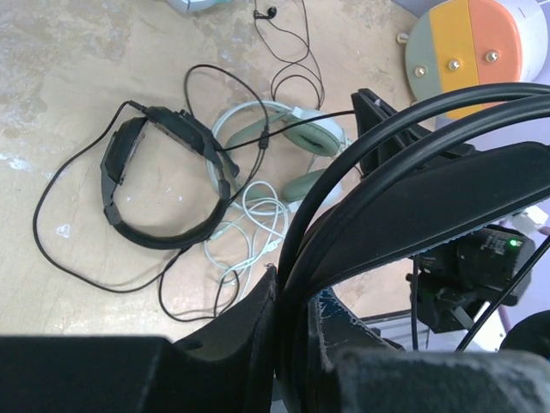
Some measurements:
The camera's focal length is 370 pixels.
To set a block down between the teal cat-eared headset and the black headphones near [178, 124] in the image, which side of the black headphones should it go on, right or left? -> right
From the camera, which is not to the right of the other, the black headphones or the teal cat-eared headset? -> the black headphones
